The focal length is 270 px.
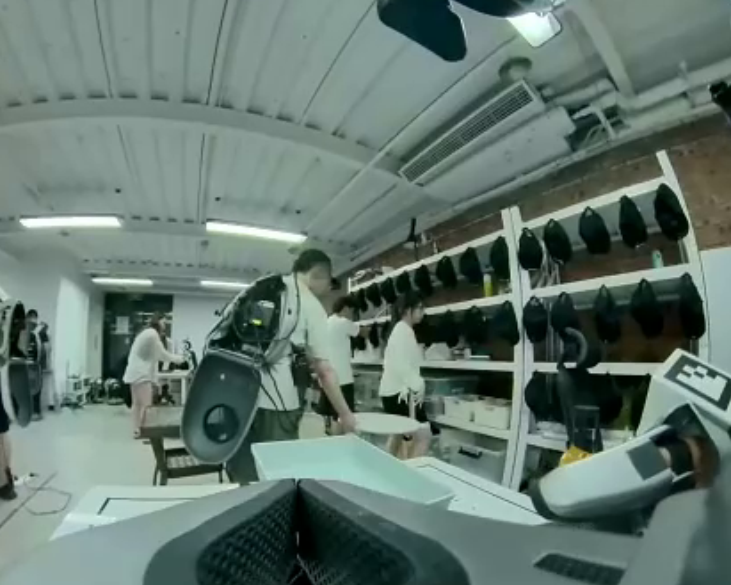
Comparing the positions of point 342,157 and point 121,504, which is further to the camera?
point 342,157

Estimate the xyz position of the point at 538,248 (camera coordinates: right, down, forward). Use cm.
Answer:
(111.5, -31.4, 171.7)

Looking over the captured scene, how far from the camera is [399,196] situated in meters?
3.594

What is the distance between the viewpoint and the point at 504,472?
154.2 cm

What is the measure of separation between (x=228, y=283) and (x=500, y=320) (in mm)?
4511

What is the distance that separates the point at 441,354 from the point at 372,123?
82.69 inches

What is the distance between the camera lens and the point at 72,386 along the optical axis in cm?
287.8

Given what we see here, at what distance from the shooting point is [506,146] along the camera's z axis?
2.176 metres

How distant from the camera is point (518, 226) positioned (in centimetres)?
185.5

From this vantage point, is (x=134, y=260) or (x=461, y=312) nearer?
(x=461, y=312)

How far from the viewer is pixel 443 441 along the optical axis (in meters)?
1.966

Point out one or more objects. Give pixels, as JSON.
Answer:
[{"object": "pan", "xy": [337, 457]}]

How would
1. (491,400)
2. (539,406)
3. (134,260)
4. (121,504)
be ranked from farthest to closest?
1. (134,260)
2. (491,400)
3. (539,406)
4. (121,504)

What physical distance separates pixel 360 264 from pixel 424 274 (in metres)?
2.335

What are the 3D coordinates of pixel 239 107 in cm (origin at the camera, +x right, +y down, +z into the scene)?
(-92.9, -158.5, 192.3)

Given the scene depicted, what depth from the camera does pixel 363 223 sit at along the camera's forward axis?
426.5 cm

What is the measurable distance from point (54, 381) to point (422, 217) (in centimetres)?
653.2

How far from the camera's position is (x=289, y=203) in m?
3.500
